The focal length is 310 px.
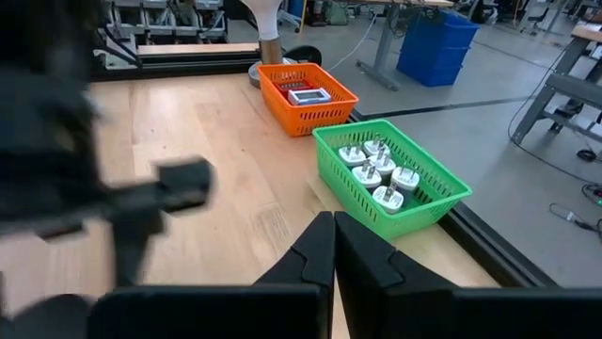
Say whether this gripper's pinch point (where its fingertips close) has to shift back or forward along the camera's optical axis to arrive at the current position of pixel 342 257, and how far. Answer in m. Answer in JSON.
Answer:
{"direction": "back", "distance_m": 0.024}

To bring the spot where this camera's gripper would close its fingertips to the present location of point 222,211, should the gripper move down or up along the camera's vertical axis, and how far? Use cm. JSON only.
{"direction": "down", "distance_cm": 2.5}

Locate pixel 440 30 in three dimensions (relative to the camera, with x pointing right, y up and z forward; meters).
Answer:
(1.276, 1.291, 2.780)

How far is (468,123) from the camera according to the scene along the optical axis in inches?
99.18

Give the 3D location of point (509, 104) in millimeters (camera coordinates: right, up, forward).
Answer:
(2022, 642, 2941)

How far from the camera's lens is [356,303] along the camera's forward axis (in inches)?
2.93

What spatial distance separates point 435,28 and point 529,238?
2.11 metres

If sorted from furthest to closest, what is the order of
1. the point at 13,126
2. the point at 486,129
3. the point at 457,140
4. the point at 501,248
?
the point at 486,129 > the point at 457,140 > the point at 501,248 > the point at 13,126

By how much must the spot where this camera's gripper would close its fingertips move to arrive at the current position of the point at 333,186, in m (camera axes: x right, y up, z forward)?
(0.026, 0.000, 0.250)

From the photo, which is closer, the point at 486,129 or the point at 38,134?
the point at 38,134

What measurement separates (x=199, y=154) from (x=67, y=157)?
0.26 m

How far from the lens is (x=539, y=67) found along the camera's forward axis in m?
4.00

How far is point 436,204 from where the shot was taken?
0.939 ft

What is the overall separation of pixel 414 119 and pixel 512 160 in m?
0.75

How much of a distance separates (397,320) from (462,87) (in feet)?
11.95

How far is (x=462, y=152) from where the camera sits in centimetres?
215.8

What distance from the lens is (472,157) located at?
6.947 feet

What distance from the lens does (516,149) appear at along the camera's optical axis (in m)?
2.29

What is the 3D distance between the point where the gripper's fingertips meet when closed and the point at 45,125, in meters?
0.12

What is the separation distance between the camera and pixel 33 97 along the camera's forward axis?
0.401ft

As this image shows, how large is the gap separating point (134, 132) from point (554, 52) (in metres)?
6.24

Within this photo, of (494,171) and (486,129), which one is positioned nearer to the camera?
(494,171)

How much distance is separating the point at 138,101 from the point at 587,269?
196.2cm

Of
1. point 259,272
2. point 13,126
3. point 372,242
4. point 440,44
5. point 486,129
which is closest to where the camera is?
point 372,242

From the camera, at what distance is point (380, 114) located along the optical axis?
247.8 centimetres

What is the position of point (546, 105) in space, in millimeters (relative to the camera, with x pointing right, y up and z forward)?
(1808, 479, 2223)

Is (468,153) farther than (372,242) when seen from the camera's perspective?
Yes
